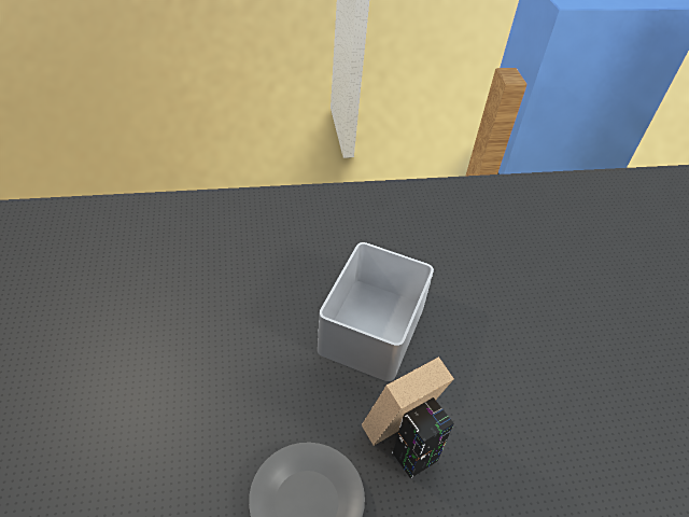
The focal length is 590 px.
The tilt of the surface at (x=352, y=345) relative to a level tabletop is 90 degrees.
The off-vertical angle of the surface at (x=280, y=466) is 60 degrees.
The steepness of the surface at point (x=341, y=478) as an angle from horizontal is 30 degrees.
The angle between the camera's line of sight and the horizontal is 47 degrees.
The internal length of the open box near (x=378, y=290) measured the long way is 163 millimetres.
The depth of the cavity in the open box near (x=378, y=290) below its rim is 93 millimetres.
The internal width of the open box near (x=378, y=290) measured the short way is 123 millimetres.
